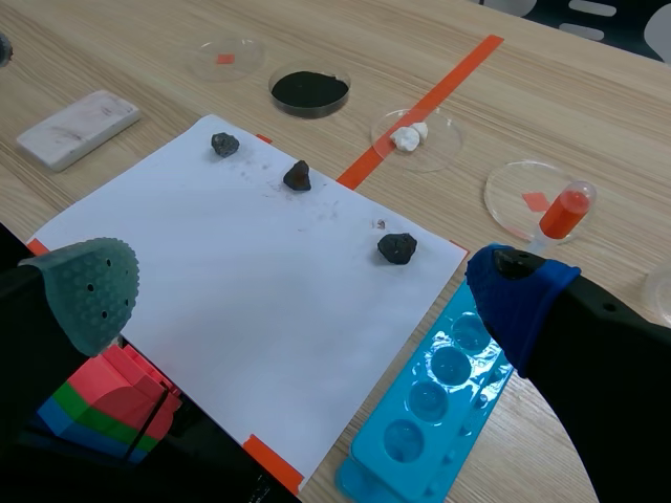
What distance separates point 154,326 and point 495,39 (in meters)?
0.51

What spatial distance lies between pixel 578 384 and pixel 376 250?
0.26 meters

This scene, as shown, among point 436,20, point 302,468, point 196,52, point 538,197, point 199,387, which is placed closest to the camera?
point 302,468

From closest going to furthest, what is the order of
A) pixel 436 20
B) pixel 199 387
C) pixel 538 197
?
1. pixel 199 387
2. pixel 538 197
3. pixel 436 20

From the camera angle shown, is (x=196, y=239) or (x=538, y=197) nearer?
(x=196, y=239)

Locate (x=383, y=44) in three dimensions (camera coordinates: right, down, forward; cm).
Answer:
(5.1, -25.6, 51.0)

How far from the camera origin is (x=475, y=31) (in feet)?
1.73

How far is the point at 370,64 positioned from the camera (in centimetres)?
48.6

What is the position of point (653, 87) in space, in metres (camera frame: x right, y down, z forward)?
(0.356, -0.185, 0.463)

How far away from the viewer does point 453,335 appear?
0.28 meters

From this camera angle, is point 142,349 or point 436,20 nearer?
point 142,349

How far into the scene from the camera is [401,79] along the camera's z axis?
0.47 meters

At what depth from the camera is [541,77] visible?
47.3cm

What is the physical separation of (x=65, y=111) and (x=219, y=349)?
31.3 cm

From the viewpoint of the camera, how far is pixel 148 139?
410mm

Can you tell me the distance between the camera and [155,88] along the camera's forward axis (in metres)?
0.46

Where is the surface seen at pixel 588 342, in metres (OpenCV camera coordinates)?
(0.046, 0.017, 0.076)

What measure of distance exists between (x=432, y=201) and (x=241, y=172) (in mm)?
178

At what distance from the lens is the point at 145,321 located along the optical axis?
0.30 m

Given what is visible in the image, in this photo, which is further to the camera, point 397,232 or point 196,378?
point 397,232

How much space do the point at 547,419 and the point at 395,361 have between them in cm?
10.4

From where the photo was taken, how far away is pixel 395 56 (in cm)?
49.6

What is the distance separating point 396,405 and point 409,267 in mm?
115
